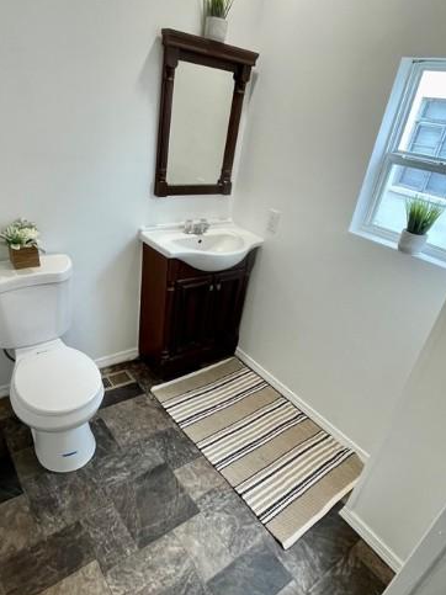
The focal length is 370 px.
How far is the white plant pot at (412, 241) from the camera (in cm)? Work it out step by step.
Opposite edges: (398, 240), (424, 246)
Real size ≈ 11.1 cm
Size in pixels = √((424 − 398)² + (246 − 240)²) = 27 px
Distance = focal length × real size ÷ size in pixels = 370 × 11.1 ÷ 27 = 152.1 cm
